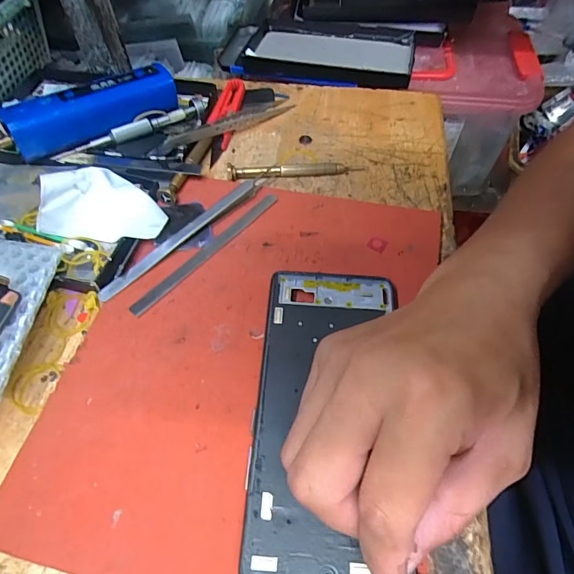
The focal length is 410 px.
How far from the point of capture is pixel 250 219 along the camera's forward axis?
0.289 m

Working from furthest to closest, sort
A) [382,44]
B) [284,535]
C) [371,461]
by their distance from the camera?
[382,44]
[284,535]
[371,461]

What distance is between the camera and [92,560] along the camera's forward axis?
0.181 m

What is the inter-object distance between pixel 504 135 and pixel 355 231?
0.956 ft

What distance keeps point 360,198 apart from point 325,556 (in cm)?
22.7

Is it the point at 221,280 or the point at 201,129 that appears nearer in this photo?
the point at 221,280

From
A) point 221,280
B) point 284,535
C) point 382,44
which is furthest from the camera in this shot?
point 382,44

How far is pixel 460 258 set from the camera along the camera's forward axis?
21.9 centimetres

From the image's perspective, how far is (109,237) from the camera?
0.279m

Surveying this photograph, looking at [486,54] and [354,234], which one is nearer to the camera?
[354,234]

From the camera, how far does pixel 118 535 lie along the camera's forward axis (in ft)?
0.608

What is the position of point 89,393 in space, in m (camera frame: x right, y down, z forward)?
(-0.107, 0.057, 0.221)

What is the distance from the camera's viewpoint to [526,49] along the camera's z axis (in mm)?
457

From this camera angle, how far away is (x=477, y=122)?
1.449 ft

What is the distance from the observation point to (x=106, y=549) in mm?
182

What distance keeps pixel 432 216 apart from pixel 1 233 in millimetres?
299

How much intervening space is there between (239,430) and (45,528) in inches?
3.79

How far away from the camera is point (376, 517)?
14.1cm

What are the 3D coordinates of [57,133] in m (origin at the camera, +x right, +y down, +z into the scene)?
(-0.167, -0.111, 0.297)

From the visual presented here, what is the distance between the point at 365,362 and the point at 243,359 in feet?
0.307

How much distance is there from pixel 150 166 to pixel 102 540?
24.0cm

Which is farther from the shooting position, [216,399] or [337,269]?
[337,269]

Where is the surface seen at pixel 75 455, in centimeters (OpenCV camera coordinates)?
(-10.5, 8.4, 20.3)
